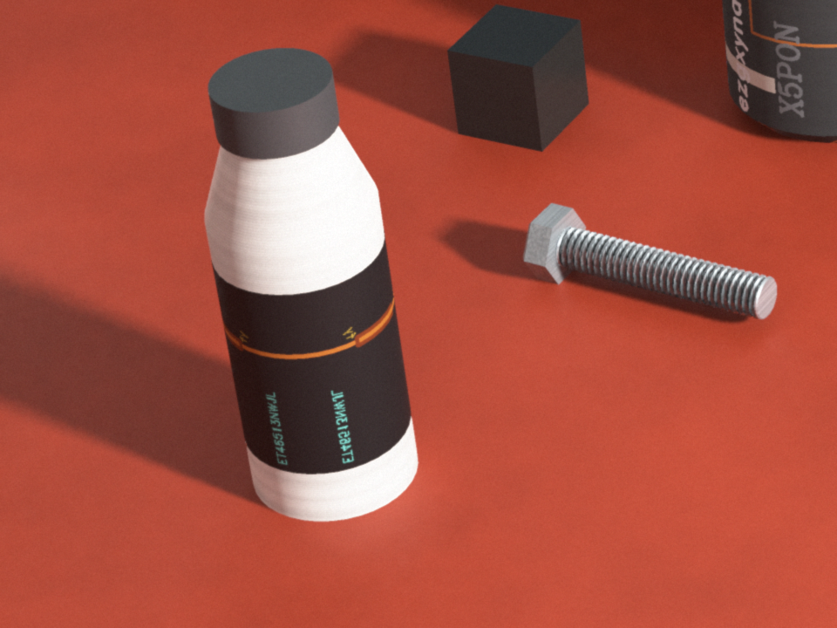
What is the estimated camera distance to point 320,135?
2.510 feet

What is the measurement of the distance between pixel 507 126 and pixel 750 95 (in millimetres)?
72

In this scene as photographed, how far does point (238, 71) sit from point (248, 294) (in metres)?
0.054

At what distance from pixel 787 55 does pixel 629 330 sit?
10.3 cm

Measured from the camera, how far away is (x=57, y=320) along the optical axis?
35.70 inches

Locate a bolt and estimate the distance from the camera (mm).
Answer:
(640,265), 871 mm

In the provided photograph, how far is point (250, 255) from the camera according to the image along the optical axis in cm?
77.3

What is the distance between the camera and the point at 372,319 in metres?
0.791

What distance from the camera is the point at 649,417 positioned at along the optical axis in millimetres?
836

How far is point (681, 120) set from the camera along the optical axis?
95.5cm

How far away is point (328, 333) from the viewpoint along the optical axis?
0.785 meters

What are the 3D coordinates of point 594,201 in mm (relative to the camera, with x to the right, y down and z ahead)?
(50, -32, 925)

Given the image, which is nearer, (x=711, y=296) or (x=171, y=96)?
(x=711, y=296)

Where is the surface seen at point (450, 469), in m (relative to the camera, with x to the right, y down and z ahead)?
(0.008, 0.040, 0.828)

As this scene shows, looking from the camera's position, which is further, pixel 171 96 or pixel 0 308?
pixel 171 96

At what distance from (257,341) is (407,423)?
52mm

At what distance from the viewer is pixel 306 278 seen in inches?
30.50

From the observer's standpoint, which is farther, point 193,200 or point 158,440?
point 193,200
